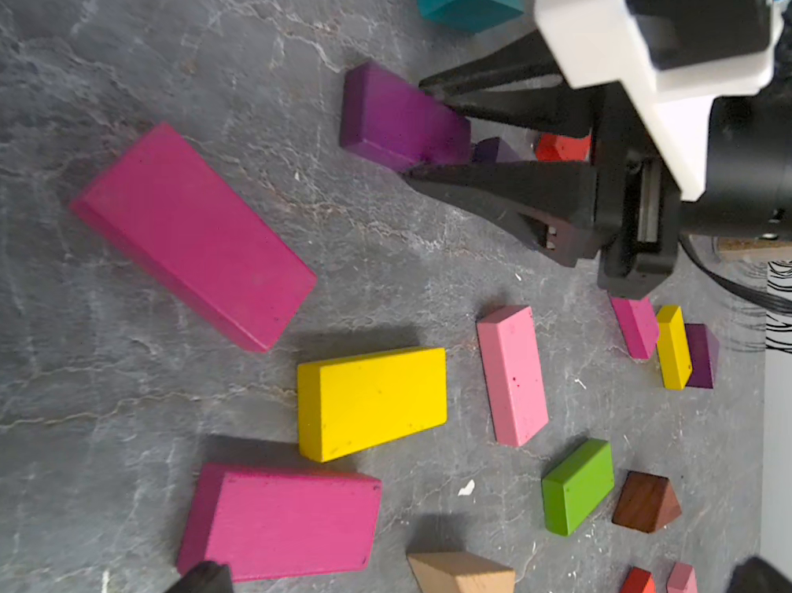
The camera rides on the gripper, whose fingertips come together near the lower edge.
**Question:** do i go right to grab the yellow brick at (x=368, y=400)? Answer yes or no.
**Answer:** no

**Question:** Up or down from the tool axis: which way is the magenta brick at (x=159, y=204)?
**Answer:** up

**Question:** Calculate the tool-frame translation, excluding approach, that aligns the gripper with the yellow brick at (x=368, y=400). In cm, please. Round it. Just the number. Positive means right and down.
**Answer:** -4, 3

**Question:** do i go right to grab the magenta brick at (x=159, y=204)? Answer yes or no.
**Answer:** no

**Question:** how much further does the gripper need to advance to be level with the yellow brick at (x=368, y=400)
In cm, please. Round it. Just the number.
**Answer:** 9

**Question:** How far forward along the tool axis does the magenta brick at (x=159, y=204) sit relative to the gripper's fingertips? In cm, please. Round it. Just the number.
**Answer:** 7

